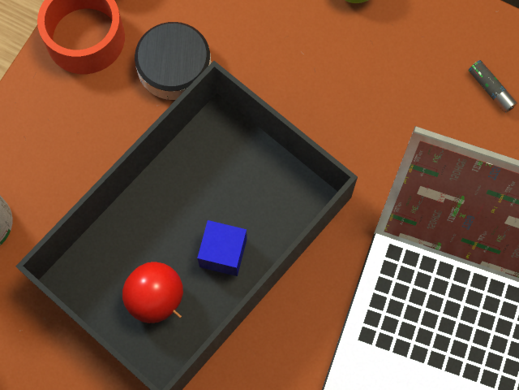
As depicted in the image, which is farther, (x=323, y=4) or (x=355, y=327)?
(x=323, y=4)

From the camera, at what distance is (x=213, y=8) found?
45.79 inches

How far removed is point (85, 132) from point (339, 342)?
0.369m

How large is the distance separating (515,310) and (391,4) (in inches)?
15.13

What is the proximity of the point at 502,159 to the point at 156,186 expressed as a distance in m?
0.386

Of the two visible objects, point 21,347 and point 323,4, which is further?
point 323,4

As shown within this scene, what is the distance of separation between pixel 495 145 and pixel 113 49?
44.4 cm

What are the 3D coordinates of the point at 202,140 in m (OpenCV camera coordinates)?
(-0.064, -0.062, 1.112)

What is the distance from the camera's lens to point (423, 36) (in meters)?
1.153

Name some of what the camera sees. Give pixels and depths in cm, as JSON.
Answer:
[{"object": "battery", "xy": [492, 86], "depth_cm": 111.6}]

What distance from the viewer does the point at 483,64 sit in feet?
3.690

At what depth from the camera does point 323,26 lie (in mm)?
1156

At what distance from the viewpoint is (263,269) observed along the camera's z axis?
1.068 meters

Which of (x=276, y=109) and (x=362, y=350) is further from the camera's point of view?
(x=276, y=109)

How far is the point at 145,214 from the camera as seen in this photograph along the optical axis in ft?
3.563

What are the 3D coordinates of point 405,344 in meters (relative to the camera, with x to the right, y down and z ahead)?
(0.152, 0.157, 1.035)

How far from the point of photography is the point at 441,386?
40.29 inches

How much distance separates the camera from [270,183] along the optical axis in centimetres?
109.7
